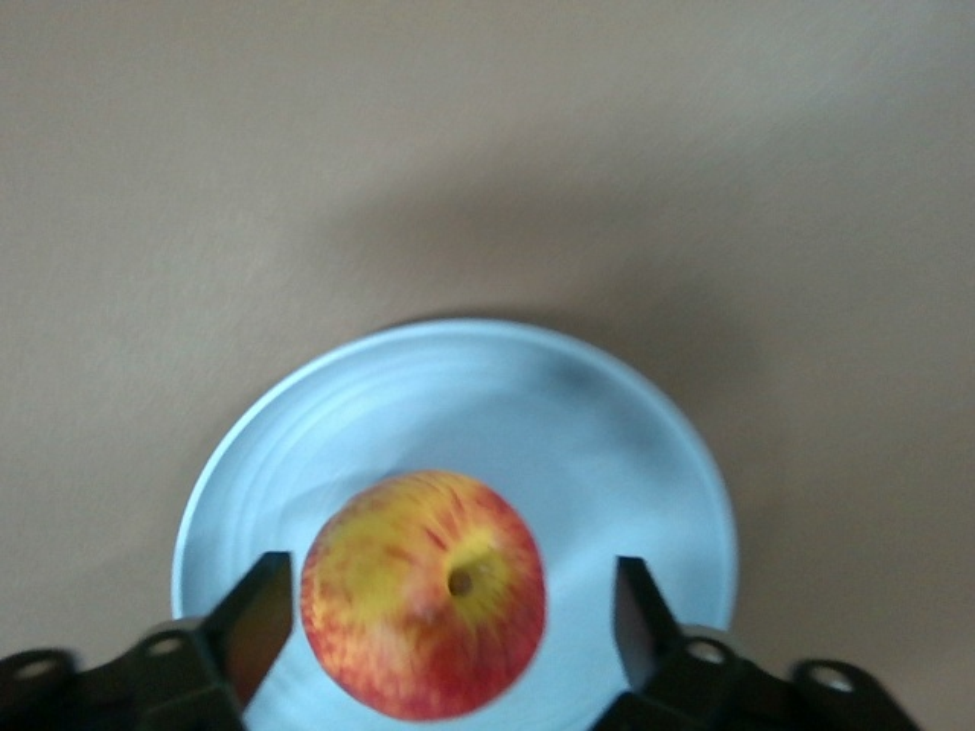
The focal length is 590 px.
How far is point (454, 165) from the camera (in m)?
0.209
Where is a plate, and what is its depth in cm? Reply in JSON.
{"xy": [503, 395], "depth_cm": 21.5}
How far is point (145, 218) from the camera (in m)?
0.203
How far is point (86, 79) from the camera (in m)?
0.194
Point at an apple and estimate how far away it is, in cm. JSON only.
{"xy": [424, 596], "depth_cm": 12.8}
